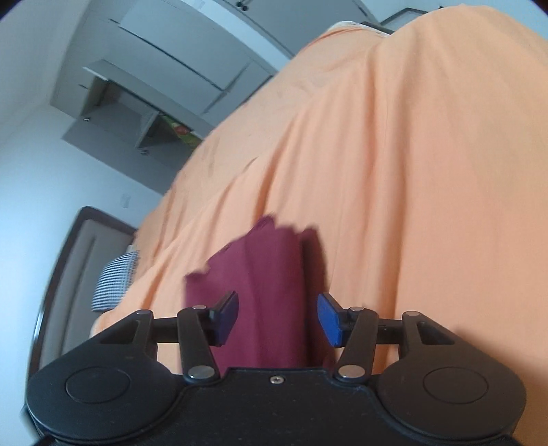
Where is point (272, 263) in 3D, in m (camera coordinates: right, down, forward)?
(-0.010, 0.029, 0.262)

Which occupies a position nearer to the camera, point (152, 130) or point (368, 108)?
point (368, 108)

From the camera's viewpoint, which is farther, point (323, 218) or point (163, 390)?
point (323, 218)

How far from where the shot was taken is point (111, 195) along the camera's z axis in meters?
2.18

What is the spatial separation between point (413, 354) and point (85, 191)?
276.6cm

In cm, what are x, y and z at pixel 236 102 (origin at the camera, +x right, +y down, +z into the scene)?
(-44.1, -129.5, 224.8)

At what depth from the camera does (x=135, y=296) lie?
28.82 inches

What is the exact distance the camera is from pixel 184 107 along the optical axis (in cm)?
221.7

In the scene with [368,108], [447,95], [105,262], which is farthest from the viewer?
[105,262]

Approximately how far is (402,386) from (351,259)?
186mm

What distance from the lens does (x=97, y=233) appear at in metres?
1.74

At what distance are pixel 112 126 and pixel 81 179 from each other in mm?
871

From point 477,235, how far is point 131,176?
298.4cm

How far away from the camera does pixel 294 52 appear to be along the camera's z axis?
1896 mm

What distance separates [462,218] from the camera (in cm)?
16.4

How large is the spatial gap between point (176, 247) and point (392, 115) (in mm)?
531

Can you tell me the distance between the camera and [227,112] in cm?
232.0

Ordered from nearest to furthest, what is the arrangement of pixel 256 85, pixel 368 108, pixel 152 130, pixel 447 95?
pixel 447 95, pixel 368 108, pixel 256 85, pixel 152 130

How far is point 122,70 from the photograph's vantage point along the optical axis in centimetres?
174.0

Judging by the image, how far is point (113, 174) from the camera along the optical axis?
227.6 cm

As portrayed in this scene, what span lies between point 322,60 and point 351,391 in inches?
38.94

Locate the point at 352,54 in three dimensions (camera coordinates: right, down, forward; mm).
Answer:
(219, -563, 638)

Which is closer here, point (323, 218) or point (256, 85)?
point (323, 218)
